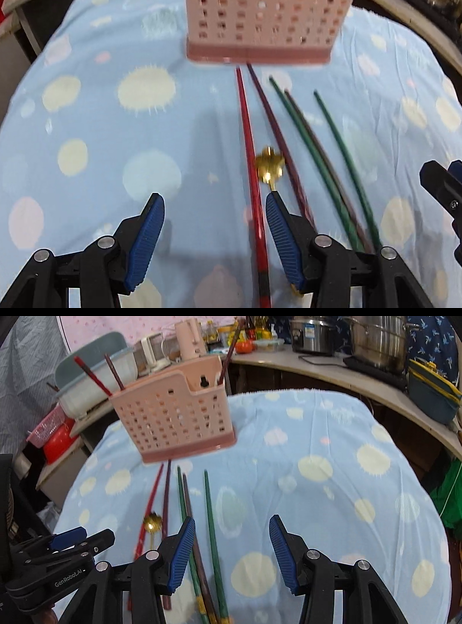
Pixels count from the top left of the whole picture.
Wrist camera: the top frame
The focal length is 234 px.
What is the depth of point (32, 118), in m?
0.207
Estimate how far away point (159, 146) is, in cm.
19.8
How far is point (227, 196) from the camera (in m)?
0.177
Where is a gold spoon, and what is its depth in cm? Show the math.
Pixel: (270, 170)
Opposite edges: (259, 181), (279, 153)
Apparent size = √((279 - 259)² + (181 - 153)²) = 34 px
Actual size ≈ 2.8 cm
Depth = focal length · actual size / apparent size = 234 · 2.8 / 34 = 19.3 cm
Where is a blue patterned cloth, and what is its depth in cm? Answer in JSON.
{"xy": [92, 136], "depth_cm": 20.0}
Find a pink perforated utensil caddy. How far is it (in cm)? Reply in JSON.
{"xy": [263, 3], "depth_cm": 20.0}
